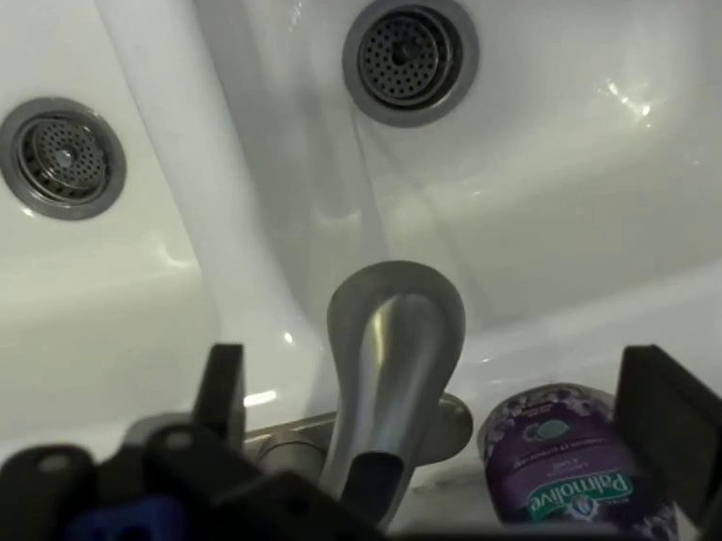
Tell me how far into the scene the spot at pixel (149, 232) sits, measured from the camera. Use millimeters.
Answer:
651 millimeters.
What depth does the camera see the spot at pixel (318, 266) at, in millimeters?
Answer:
599 millimeters.
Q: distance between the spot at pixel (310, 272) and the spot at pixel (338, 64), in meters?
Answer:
0.179 meters.
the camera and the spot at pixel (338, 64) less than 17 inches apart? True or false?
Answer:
False.
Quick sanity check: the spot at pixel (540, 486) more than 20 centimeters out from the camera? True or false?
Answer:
True.
